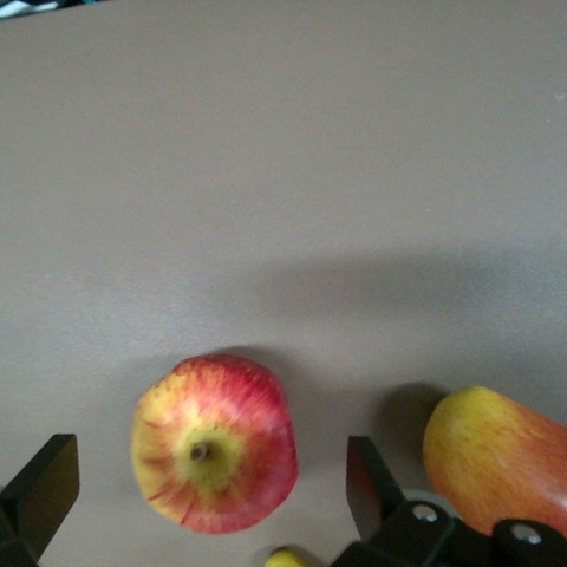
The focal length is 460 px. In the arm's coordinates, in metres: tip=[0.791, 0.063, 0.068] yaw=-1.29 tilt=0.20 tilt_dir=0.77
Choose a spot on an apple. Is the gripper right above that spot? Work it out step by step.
Apple: at (215, 457)
Going straight down, the gripper lands at: (216, 453)
Error right in the image ~ -0.001 m
Error up in the image ~ -0.002 m
Image right, in the arm's axes = (cos(yaw), sin(yaw)) = (cos(-1.29), sin(-1.29)) = (0.277, -0.961)
Image up, in the arm's axes = (-sin(yaw), cos(yaw)) = (0.961, 0.277)
Move = error right * image right + error up * image up = -0.001 * (0.277, -0.961) + (-0.002) * (0.961, 0.277) = (-0.002, 0.000) m
Goal = tip + move = (0.791, 0.063) + (-0.002, 0.000) = (0.789, 0.063) m
Length of the move = sqrt((-0.002)**2 + 0.000**2) = 0.002 m
Lined up (within 0.02 m)? 0.002 < 0.02, so yes
